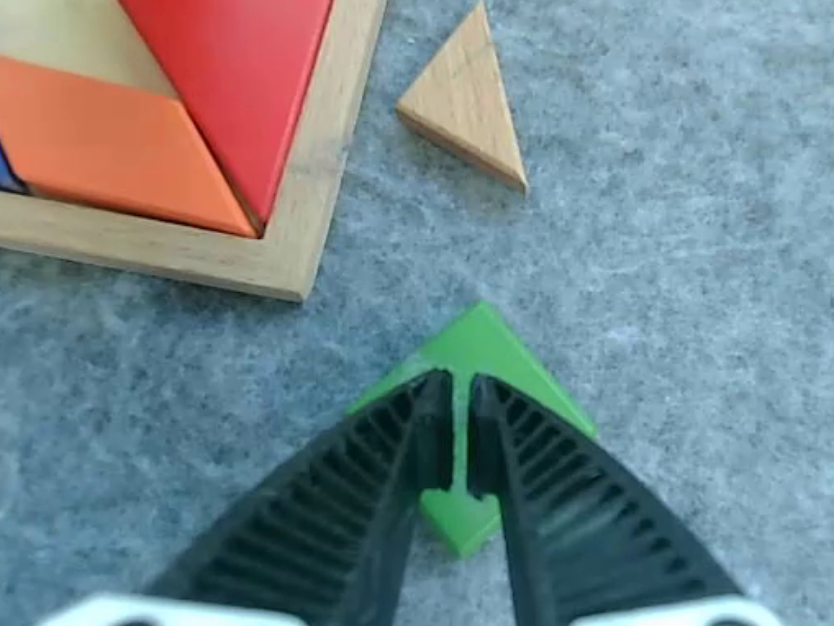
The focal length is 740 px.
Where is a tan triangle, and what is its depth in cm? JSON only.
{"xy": [456, 105], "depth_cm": 16.1}
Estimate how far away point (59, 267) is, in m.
0.153
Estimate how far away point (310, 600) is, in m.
0.080
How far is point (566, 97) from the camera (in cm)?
17.3
